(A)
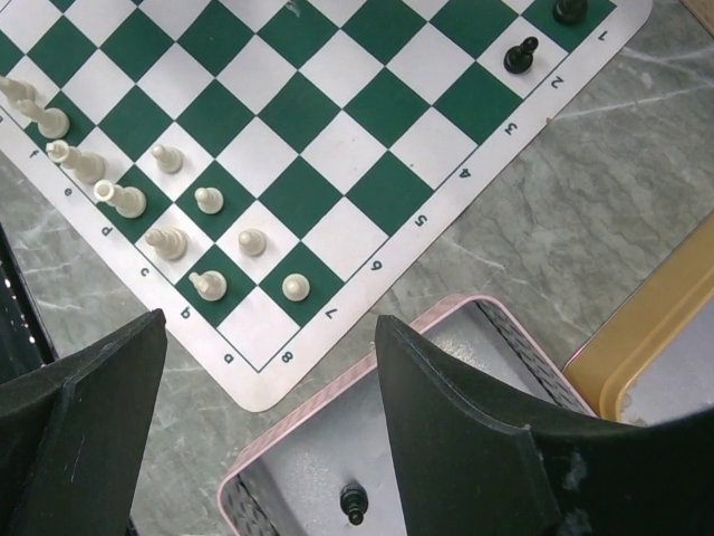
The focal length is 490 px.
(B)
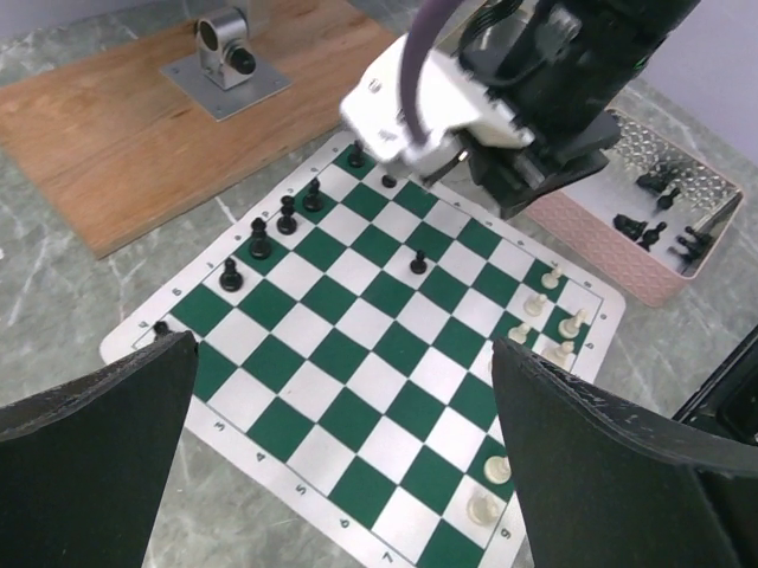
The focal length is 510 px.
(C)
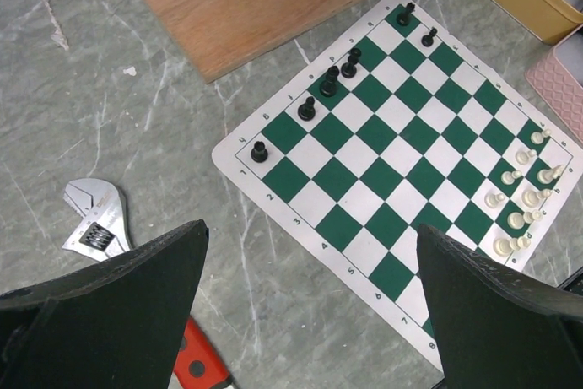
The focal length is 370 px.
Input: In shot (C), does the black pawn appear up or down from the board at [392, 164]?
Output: up
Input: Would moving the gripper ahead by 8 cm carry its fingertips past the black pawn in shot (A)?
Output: no
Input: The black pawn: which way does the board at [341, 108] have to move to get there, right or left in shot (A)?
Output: right
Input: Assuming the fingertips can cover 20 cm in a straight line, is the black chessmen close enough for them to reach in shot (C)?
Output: no
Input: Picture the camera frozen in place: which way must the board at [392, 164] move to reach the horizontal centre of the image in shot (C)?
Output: left
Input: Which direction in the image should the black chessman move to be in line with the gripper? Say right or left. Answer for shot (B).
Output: right
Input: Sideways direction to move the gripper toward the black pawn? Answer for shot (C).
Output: right
